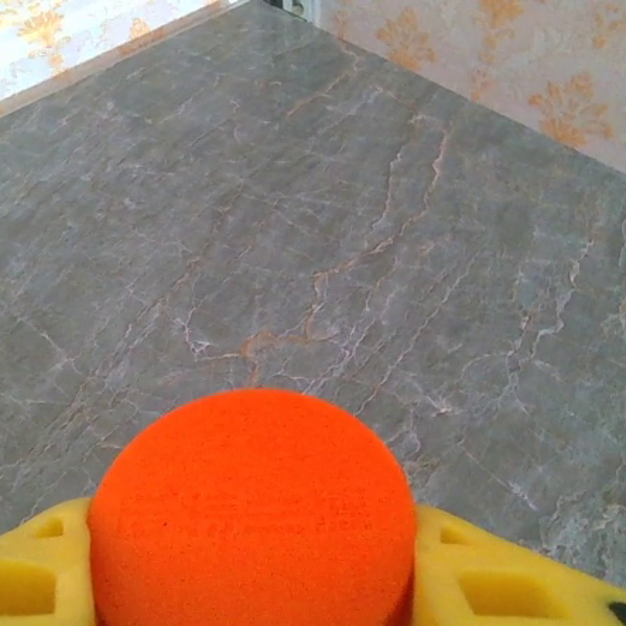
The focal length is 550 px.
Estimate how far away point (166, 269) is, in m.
0.270
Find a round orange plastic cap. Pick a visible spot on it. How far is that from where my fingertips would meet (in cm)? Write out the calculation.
Where the fingertips would meet: pixel (267, 542), depth ≈ 9.3 cm
Round orange plastic cap: pixel (252, 522), depth ≈ 7.3 cm
Forward = object depth - fingertip depth = 7.3 - 9.3 = -2.0 cm
Right of the fingertips ≈ -0.2 cm
Down from the fingertips ≈ -1.0 cm
Distance = √(forward² + right² + down²) = √((-2.0)² + (-0.2)² + (-1.0)²) = 2.2 cm
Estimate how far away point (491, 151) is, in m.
0.297
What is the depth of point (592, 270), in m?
0.244
